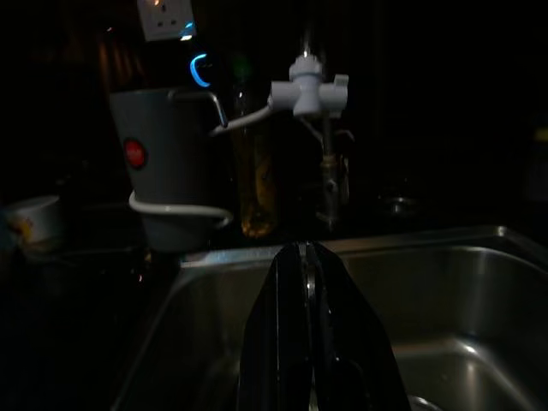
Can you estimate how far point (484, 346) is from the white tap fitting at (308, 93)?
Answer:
18.0 inches
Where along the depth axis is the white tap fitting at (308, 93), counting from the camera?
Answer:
14.0 inches
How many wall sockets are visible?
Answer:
One
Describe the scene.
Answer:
A dimly lit counter surrounds a metal sink, with a dark gripper reaching in from the bottom of the view. Behind the sink are a tap with a white fitting and hose, a grey container with a red round mark, and a bottle. A pale cup or bowl sits at the left, and a white wall socket is at the top.
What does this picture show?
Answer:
A dark kitchen-like counter with a metal sink, a tap with a white fitting, and a grey container beside it.
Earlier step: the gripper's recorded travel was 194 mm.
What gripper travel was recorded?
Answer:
194 mm
